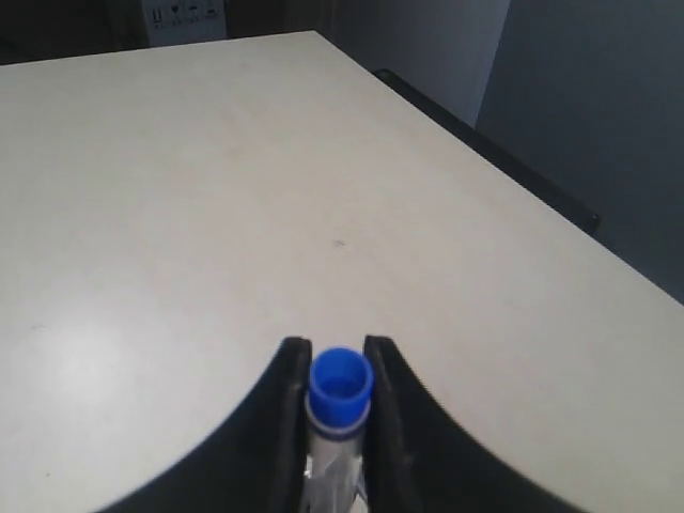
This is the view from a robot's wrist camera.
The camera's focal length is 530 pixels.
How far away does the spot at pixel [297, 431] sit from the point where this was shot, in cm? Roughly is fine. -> 9cm.
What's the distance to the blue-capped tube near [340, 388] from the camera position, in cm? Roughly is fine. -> The depth is 11cm.
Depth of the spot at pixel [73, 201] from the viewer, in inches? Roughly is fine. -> The depth is 16in.
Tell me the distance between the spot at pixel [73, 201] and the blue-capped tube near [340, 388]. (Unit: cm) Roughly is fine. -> Best guess: 37cm.
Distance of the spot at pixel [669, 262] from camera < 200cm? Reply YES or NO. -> YES
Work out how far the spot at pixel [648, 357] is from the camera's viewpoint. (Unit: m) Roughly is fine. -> 0.34m.
